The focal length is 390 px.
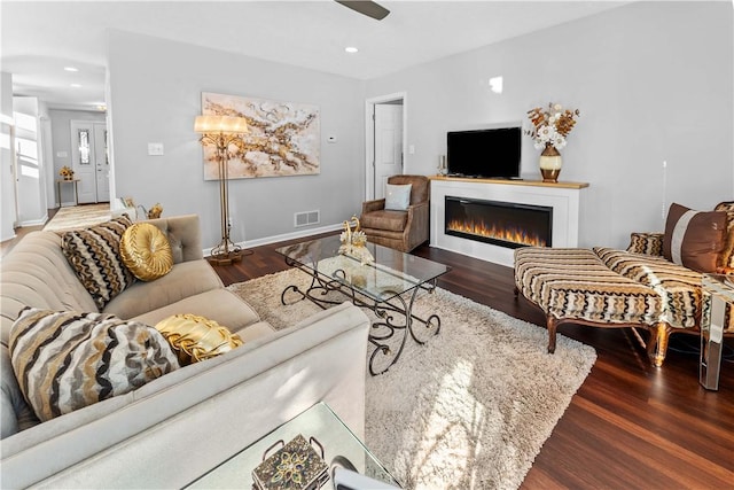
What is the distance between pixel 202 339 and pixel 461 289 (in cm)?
273

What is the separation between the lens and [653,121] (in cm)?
329

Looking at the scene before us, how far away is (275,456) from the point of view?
0.93m

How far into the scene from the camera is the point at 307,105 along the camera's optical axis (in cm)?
546

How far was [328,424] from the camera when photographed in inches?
41.8

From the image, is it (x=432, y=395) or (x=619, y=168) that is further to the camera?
(x=619, y=168)

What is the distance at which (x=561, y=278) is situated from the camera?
2.42m

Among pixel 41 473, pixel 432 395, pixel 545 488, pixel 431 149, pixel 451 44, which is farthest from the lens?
pixel 431 149

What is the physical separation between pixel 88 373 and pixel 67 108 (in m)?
11.4

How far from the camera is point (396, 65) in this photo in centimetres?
525

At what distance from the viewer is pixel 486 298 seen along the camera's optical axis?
10.9ft

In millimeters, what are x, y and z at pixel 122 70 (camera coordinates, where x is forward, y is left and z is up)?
(3926, 2475, 1762)

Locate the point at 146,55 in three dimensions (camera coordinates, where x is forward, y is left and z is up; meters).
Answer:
(4.05, 2.30, 1.97)

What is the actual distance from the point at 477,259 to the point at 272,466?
156 inches

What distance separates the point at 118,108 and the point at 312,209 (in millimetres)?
2665

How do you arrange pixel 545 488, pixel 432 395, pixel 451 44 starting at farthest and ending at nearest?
pixel 451 44 > pixel 432 395 > pixel 545 488

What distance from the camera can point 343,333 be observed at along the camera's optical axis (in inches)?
44.4

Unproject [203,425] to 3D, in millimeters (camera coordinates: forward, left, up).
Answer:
(819, 345, -380)

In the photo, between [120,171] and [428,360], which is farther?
[120,171]

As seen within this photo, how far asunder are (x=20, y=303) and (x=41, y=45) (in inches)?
186

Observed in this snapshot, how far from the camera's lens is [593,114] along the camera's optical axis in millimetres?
3643

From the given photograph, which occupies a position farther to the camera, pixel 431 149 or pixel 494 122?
pixel 431 149

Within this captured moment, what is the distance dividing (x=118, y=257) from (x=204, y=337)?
1.33 meters
